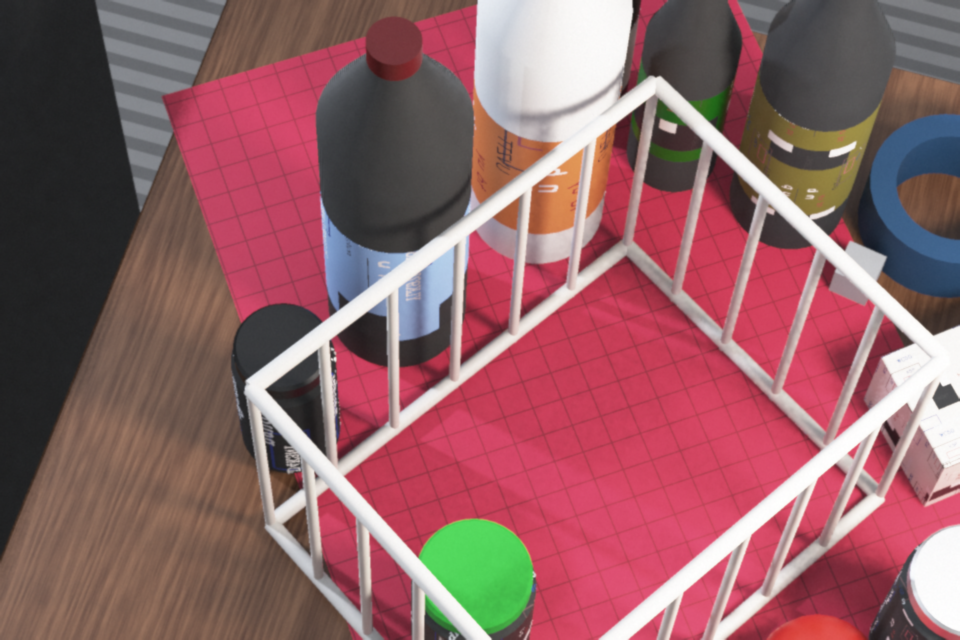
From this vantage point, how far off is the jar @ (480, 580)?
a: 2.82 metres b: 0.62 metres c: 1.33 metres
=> c
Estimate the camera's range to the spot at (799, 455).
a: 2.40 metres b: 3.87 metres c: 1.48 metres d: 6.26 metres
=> c
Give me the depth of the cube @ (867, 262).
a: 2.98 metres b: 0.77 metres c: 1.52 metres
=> c
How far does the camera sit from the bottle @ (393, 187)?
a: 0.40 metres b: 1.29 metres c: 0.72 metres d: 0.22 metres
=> b
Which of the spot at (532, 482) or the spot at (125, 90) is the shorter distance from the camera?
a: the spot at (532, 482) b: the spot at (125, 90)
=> a
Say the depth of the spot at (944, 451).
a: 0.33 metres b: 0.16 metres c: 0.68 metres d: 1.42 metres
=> d
